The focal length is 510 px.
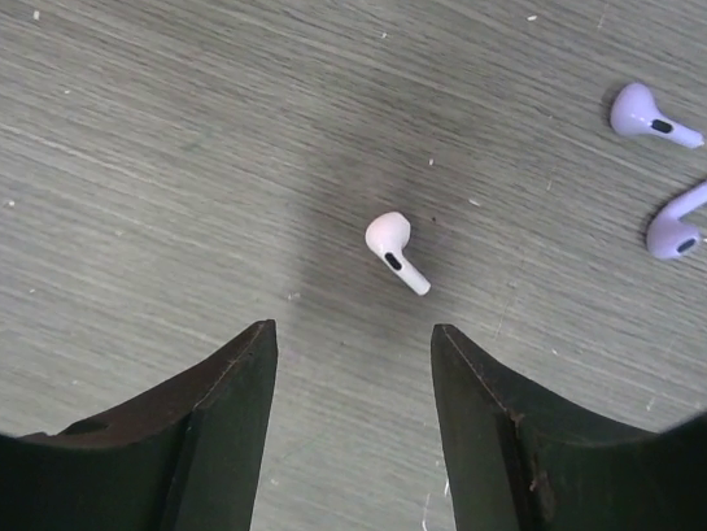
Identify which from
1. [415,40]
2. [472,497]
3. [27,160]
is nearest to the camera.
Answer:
[472,497]

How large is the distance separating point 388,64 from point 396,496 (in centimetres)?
16.9

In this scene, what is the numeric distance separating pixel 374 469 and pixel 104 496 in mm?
170

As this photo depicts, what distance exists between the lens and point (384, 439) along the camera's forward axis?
20.5 centimetres

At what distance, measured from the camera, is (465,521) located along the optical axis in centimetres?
10.0

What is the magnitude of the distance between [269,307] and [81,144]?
0.093 m

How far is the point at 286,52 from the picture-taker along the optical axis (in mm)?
180

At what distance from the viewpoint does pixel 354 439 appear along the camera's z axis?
0.677ft

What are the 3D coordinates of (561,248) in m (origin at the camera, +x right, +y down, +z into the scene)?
(0.076, -0.006, 0.185)

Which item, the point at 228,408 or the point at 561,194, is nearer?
the point at 228,408

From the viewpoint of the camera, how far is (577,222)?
0.598 ft

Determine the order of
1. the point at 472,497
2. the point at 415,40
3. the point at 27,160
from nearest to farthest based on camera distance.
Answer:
the point at 472,497 < the point at 415,40 < the point at 27,160

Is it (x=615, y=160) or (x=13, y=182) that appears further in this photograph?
(x=13, y=182)

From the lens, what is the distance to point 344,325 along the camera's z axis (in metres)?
0.197

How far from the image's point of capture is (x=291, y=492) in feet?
0.702

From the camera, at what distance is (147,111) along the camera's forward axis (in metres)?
0.188

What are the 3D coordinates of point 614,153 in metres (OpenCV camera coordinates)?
(0.091, -0.039, 0.177)

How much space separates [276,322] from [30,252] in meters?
0.103

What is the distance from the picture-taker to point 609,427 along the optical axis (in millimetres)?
72

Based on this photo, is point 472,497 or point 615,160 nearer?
point 472,497

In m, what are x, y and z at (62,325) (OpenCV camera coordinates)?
(-0.119, 0.024, 0.208)

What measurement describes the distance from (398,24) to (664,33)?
89 millimetres

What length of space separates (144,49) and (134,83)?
1.2 cm
